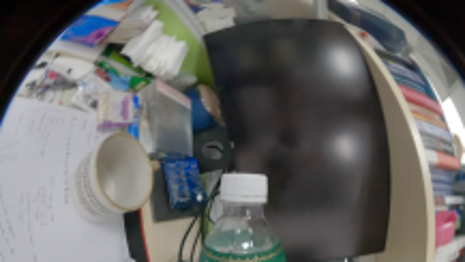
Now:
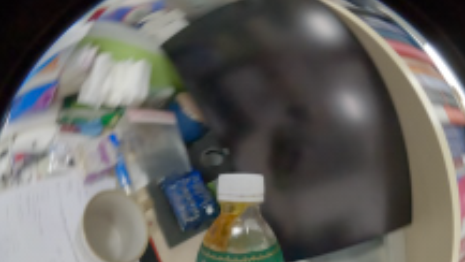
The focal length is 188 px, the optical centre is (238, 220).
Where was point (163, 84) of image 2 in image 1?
[190, 72]
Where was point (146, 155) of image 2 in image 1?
[160, 126]
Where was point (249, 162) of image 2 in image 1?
[251, 160]
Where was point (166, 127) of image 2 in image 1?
[182, 109]
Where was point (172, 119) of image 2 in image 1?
[189, 104]
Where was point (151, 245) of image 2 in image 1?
[138, 214]
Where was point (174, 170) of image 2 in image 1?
[178, 150]
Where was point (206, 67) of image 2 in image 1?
[239, 67]
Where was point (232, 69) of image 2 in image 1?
[261, 76]
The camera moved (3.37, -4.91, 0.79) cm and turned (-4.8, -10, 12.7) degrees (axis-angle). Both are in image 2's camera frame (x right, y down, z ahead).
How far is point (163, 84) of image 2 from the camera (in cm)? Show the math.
Same point in image 1: (190, 72)
Lens distortion: too large to triangulate
Depth by eye ≈ 33.1 cm
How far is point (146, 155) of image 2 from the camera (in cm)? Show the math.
Same point in image 1: (160, 126)
Lens distortion: too large to triangulate
Depth by eye ≈ 28.1 cm
